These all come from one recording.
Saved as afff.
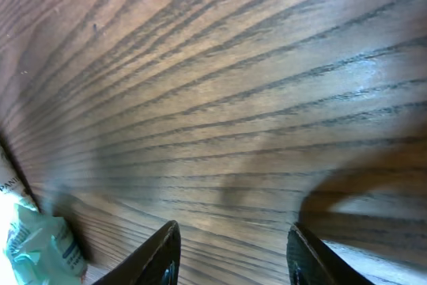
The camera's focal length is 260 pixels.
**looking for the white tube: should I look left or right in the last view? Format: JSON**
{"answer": "left"}

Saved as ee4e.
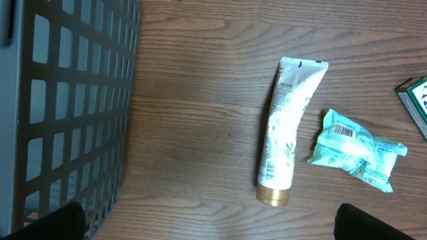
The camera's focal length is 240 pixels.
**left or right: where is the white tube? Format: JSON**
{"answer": "right"}

